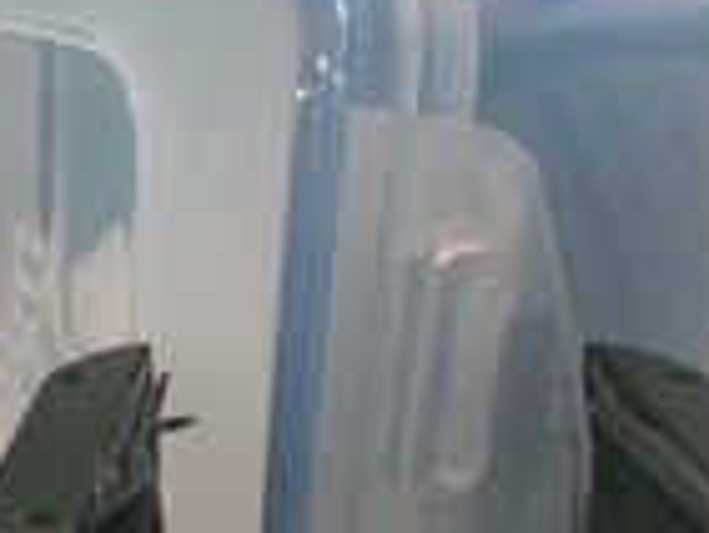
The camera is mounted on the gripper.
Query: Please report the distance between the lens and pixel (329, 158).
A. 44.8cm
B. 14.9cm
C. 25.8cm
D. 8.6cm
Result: D
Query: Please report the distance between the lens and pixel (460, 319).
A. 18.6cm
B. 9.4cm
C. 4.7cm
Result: B
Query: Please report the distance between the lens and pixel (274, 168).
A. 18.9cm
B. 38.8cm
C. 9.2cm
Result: C
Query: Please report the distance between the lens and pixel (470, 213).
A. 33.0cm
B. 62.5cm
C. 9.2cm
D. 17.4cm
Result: C
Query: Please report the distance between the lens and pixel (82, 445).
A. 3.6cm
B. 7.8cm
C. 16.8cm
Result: B
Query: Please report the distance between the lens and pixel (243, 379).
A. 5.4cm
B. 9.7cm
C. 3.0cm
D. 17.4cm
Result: B
